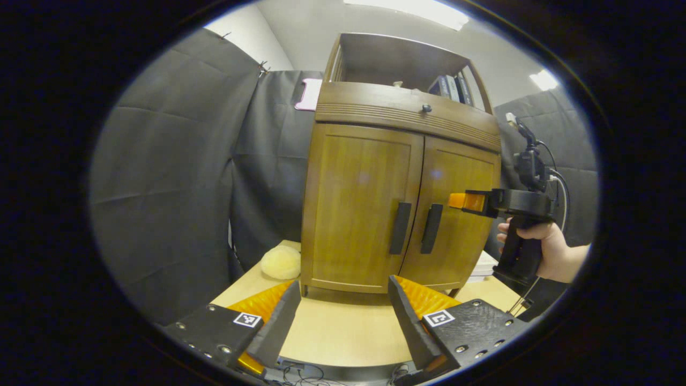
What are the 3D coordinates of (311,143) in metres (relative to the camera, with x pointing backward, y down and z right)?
(-0.419, -0.150, -0.080)

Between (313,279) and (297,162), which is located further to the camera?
(297,162)

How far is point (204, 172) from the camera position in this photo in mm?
720

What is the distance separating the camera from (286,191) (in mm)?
1029

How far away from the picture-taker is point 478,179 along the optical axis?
386mm

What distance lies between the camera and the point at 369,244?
43.1cm

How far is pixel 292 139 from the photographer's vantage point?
1015 millimetres

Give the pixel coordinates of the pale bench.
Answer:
[343, 332]

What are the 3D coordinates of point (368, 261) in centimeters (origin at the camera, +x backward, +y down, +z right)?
(-43.6, 20.6, 7.2)

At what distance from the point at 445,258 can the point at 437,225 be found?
0.460ft

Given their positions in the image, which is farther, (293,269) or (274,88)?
(274,88)

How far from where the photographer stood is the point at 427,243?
15.83 inches

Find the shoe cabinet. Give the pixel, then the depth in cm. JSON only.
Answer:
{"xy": [402, 198], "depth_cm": 41.2}

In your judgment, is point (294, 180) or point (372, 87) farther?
point (294, 180)

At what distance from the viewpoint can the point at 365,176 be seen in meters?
0.414

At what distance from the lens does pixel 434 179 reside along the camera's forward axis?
0.402m

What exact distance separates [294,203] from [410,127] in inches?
33.16

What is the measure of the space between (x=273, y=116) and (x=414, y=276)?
49.50 inches

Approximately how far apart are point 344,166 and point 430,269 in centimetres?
43.0
